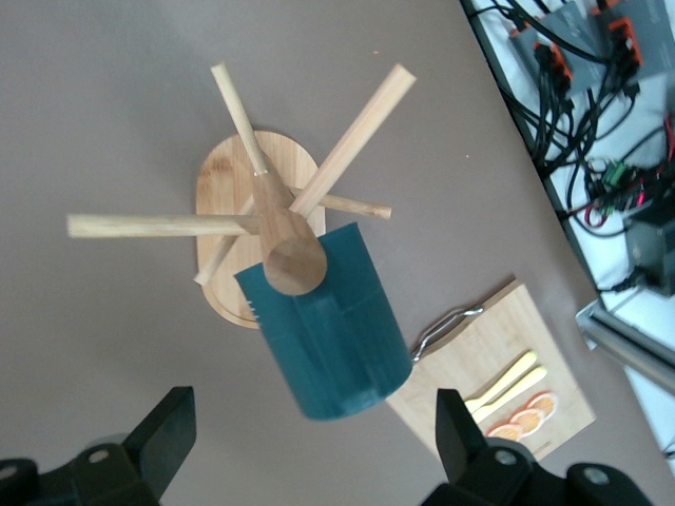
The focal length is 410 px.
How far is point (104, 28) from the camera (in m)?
0.350
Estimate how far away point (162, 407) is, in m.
0.132
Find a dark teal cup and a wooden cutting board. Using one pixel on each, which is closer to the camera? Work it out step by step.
Dark teal cup: at (333, 337), depth ≈ 20.0 cm
Wooden cutting board: at (469, 357), depth ≈ 55.7 cm
Comparison: 20.0 < 55.7
Closer: dark teal cup
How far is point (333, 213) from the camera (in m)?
0.457
